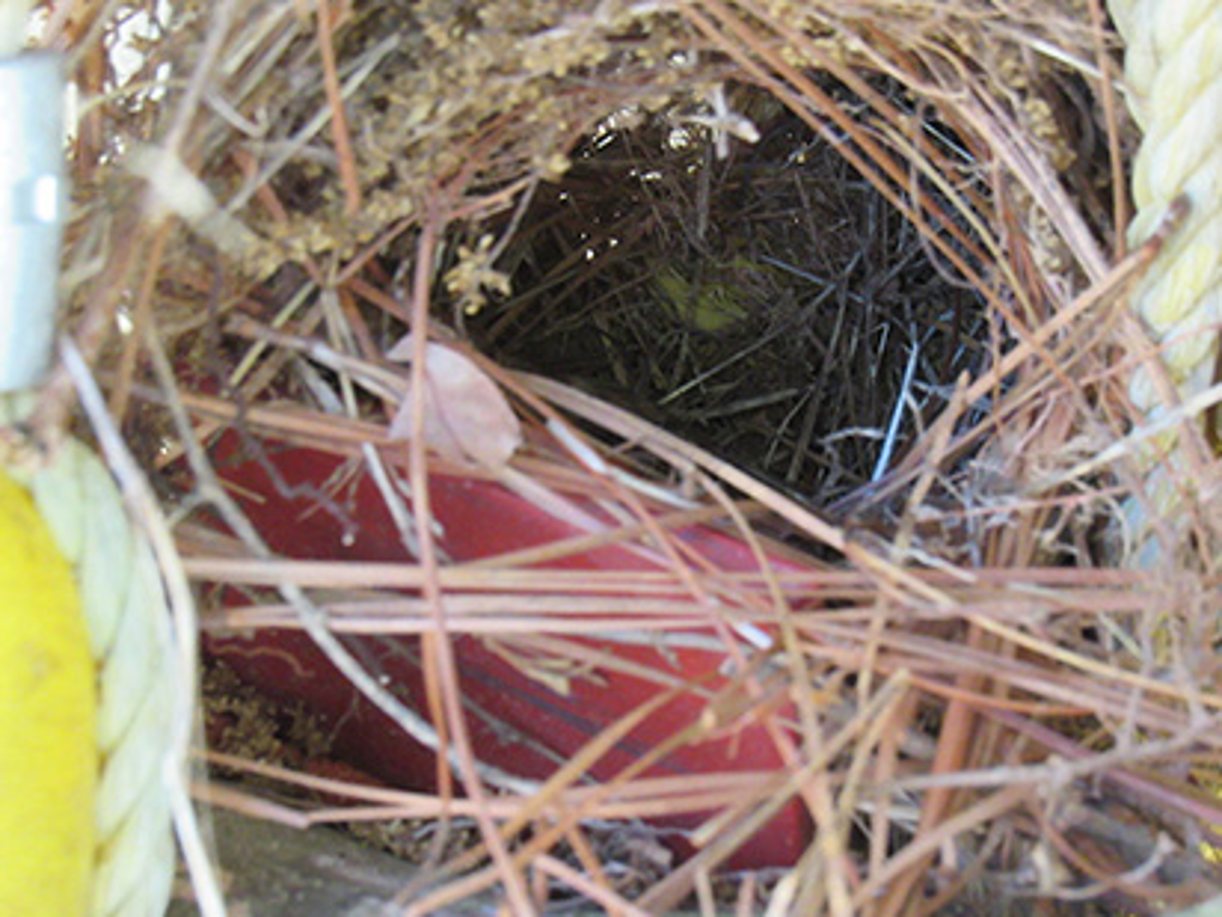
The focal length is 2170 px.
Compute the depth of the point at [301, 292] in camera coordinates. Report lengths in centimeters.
28.6 centimeters
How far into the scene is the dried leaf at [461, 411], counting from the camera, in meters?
0.282 meters
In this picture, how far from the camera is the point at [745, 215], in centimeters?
40.3 centimeters
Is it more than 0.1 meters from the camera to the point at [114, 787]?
Yes
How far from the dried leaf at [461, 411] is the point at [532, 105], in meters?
0.042 meters
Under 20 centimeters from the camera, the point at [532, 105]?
No
